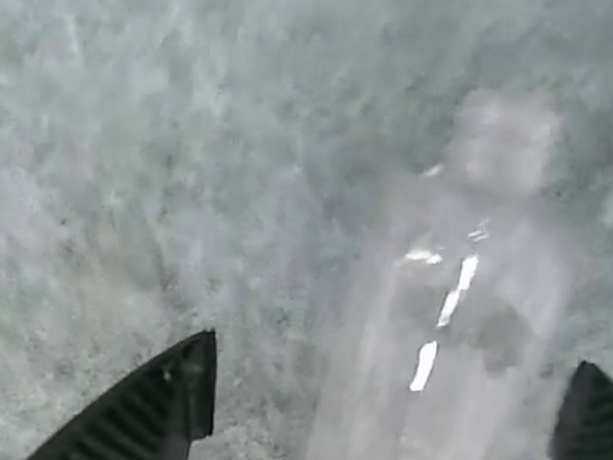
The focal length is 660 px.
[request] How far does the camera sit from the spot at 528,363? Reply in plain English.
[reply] 17.0 centimeters.
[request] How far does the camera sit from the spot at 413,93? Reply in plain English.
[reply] 14.5 centimeters.
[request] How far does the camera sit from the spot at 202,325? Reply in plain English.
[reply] 16.4 centimeters.
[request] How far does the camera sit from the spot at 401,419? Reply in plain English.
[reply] 17.6 centimeters.
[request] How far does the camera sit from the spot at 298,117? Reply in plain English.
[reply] 14.6 centimeters.
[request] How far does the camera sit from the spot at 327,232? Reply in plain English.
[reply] 15.6 centimeters.
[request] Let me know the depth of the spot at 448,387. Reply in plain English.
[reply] It's roughly 17.2 centimeters from the lens.
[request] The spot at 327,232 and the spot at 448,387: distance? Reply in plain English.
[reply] Looks like 5.4 centimeters.
